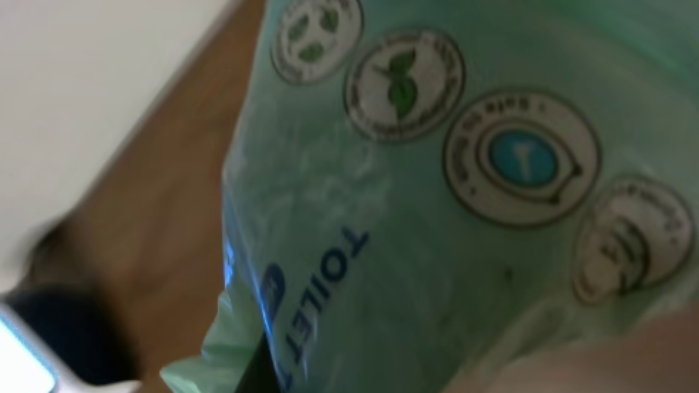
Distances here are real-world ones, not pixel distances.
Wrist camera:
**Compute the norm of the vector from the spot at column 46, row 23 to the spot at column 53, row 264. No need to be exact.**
Roughly 0.27 meters

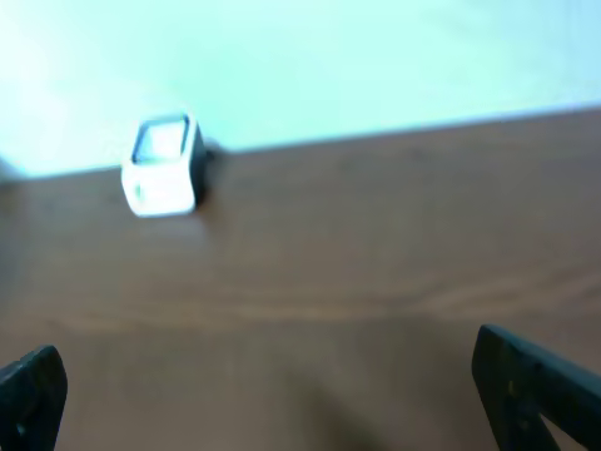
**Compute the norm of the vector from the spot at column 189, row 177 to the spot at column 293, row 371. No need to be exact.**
Roughly 0.26 meters

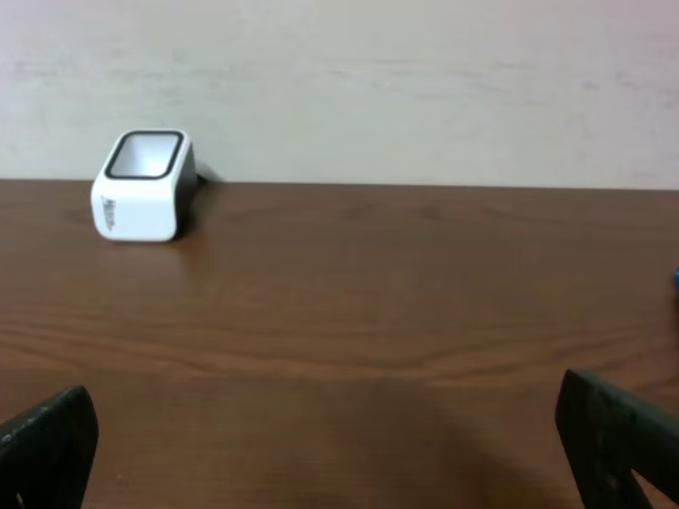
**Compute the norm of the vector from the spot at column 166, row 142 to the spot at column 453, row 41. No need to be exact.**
Roughly 0.33 meters

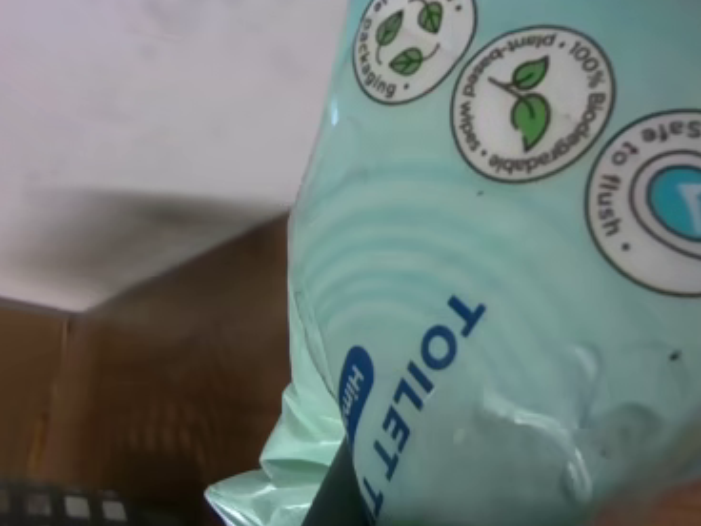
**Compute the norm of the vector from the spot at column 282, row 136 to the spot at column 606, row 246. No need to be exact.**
Roughly 0.28 meters

